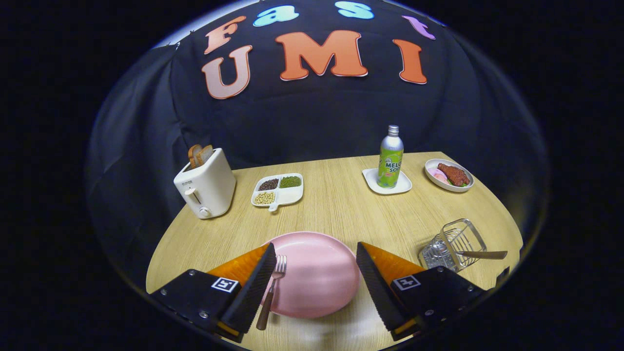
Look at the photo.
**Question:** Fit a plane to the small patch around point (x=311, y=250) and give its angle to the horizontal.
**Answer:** 4 deg

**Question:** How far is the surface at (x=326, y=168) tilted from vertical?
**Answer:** 90 deg

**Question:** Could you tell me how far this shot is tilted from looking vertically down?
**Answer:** 58 deg

